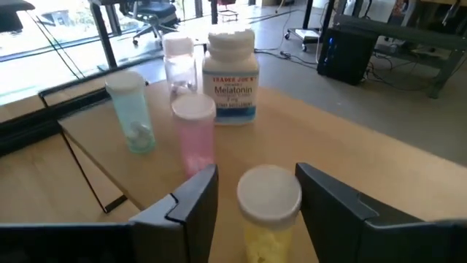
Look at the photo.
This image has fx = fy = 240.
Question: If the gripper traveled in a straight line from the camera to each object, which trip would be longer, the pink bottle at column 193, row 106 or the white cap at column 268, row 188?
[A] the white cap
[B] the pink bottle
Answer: B

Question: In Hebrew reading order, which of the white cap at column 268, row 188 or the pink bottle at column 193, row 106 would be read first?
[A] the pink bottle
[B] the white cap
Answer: B

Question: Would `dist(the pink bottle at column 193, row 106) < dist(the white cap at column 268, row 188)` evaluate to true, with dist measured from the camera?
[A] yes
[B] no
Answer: B

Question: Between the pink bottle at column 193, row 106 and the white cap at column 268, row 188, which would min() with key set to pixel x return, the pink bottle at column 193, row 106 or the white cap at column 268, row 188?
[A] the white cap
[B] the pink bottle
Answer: B

